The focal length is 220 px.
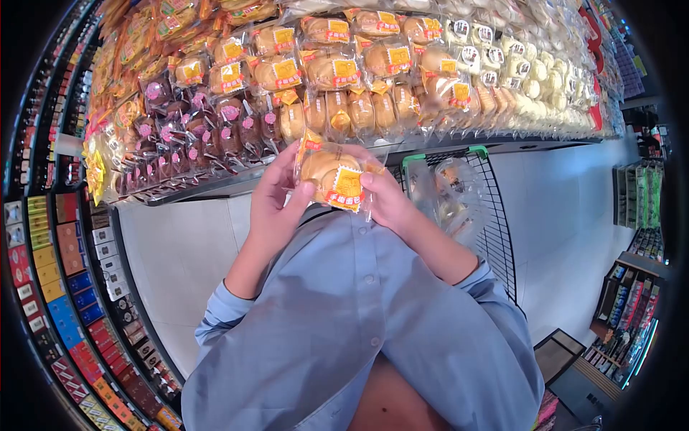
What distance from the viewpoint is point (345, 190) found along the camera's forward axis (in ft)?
0.891

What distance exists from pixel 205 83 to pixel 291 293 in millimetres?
446

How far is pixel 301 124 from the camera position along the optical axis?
388 mm

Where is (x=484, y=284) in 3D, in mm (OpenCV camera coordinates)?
(243, 125, 304)

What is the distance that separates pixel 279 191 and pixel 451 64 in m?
0.394

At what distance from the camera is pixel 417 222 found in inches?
13.35

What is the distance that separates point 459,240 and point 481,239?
4.69 inches

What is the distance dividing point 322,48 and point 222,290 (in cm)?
47.0

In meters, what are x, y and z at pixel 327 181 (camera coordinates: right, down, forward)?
(-0.018, -0.036, 0.267)

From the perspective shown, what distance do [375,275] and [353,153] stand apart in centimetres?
17.2

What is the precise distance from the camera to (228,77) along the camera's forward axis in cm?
31.9

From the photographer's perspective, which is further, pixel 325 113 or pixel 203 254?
pixel 203 254

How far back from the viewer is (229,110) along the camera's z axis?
0.383m

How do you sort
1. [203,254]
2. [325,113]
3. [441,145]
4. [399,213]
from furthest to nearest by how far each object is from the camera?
[203,254] > [441,145] > [325,113] > [399,213]

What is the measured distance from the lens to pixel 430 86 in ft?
1.086

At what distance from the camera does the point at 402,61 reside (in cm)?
31.7

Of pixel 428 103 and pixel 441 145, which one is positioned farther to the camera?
pixel 441 145

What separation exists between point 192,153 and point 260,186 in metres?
0.263

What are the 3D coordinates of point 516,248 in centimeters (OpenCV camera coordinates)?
(172.9, 36.8, 166.2)

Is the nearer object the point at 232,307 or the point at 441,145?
the point at 232,307

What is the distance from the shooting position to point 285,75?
33.1cm

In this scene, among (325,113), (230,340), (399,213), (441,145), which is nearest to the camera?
(230,340)

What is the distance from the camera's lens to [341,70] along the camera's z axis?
32.3 cm
